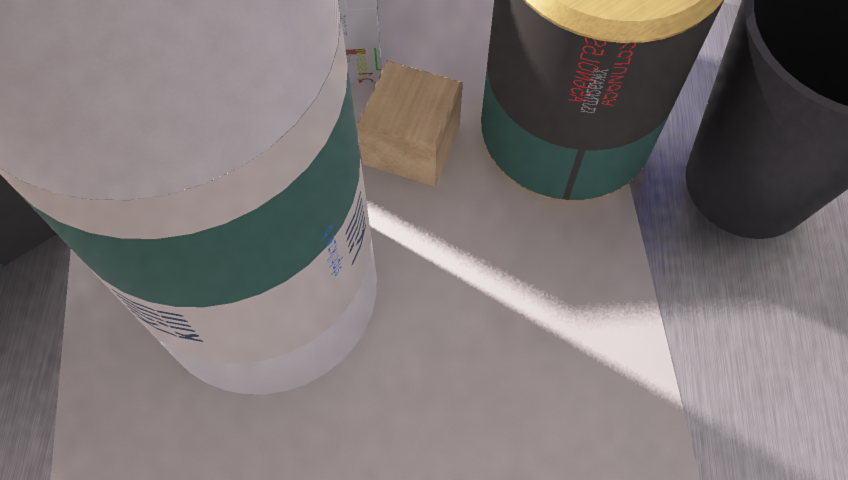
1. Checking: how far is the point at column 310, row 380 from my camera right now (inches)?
I'd estimate 12.1 in.
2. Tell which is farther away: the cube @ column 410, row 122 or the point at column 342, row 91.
The cube @ column 410, row 122 sits farther back.
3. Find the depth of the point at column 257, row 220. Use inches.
It's about 7.5 in away.
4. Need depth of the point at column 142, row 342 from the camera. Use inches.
Around 12.4 in.
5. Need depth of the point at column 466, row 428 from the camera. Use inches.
The point at column 466, row 428 sits about 11.8 in away.
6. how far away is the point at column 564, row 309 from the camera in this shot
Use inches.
About 12.6 in.
